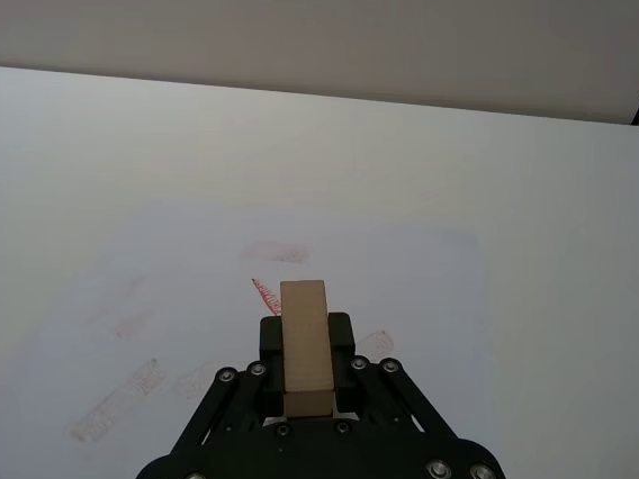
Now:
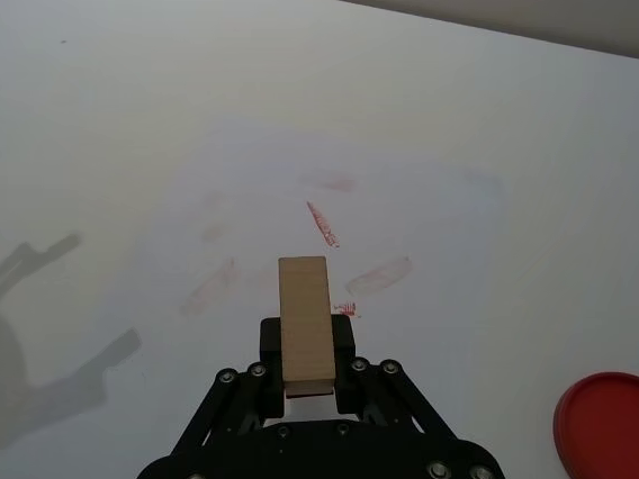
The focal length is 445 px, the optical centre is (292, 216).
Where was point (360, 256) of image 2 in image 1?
hidden
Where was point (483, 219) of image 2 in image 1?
[467, 278]
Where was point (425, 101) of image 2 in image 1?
[380, 166]
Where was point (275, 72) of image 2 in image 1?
[216, 150]
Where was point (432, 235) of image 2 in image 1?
[411, 301]
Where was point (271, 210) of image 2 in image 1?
[211, 288]
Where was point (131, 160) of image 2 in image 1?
[40, 246]
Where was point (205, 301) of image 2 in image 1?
[117, 413]
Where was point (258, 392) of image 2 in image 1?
on the gripper
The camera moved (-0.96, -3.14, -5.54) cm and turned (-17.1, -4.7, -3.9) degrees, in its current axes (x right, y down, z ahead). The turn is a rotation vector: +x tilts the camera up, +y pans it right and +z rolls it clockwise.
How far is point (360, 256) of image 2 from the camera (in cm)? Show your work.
Match in image 1: hidden, so can't triangulate
Estimated depth ≈ 27.1 cm
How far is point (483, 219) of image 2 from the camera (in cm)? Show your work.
Match in image 1: (467, 278)
Lens distortion: small
Without the rotation = (467, 278) rotated by (17.1, 4.7, 3.9) degrees = (510, 158)
Shift in y = 158 - 219 = -61 px
Pixels from centre = 158 - 216 = -58 px
Depth = (focal length · move down - pixels from centre · move ahead) / shift = (445 · (-3.14) - (-58) · (-5.54)) / (-61) = (-1397.3 - 321.32) / (-61) = -1718.62 / (-61) = 28.2 cm
